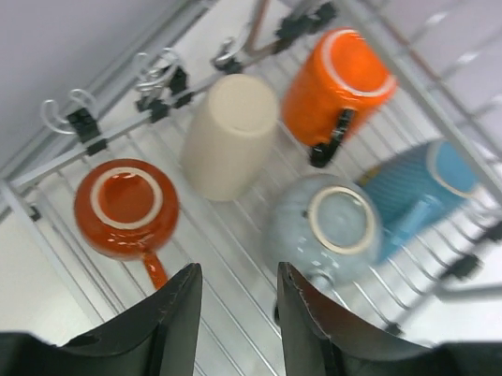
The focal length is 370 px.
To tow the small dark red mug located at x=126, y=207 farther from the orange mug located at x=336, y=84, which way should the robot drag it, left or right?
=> left
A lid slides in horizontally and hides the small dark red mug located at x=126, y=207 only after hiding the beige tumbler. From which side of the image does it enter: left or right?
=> right
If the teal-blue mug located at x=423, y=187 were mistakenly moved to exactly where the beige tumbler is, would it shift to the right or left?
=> left
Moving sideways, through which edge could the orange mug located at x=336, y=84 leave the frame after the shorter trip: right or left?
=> right
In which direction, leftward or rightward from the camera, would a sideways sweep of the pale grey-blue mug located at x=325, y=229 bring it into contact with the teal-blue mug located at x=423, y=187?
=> rightward
